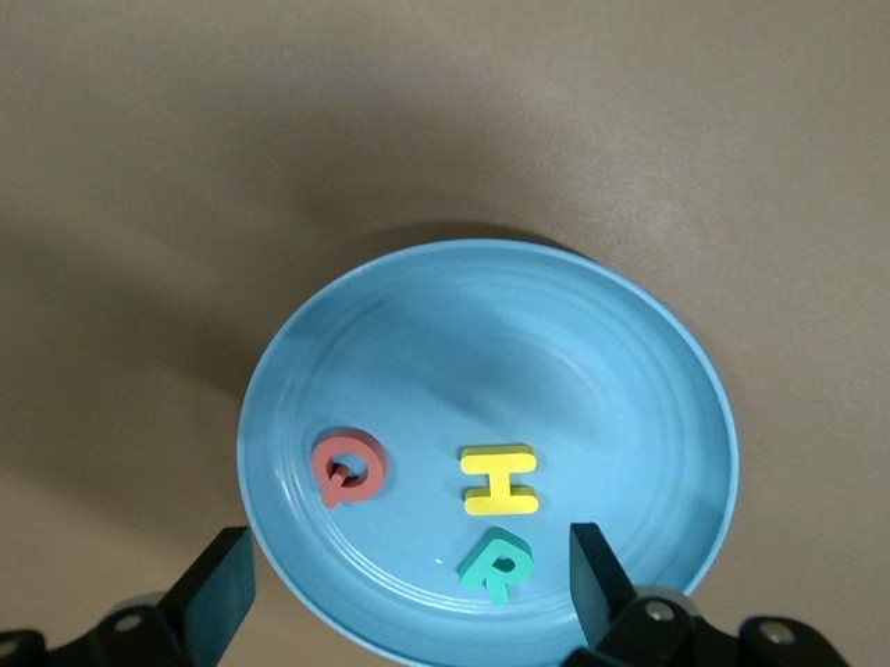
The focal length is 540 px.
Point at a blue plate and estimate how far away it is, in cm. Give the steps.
Position in the image: (442, 348)
Endpoints: (238, 453), (736, 453)
Size in pixels = 736 - 238 = 498 px
Actual size ≈ 19.2 cm
Distance from the camera = focal length * actual size / size in pixels = 540 * 19.2 / 498 = 20.8 cm
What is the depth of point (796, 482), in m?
0.229
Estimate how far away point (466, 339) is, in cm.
21.8
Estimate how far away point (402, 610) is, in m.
0.249
